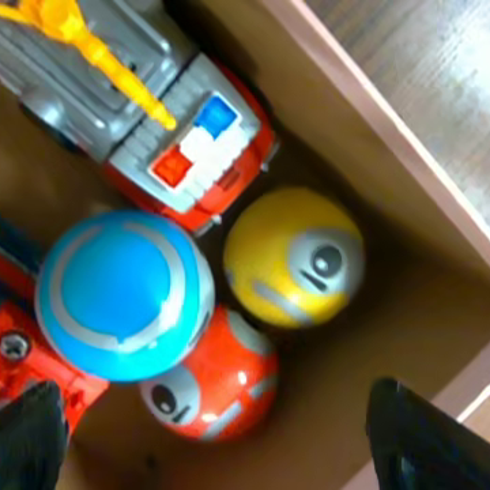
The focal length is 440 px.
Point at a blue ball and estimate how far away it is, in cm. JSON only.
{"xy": [124, 304], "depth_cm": 13.2}
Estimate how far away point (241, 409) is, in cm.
17.2
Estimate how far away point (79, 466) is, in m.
0.216
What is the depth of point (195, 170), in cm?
13.2
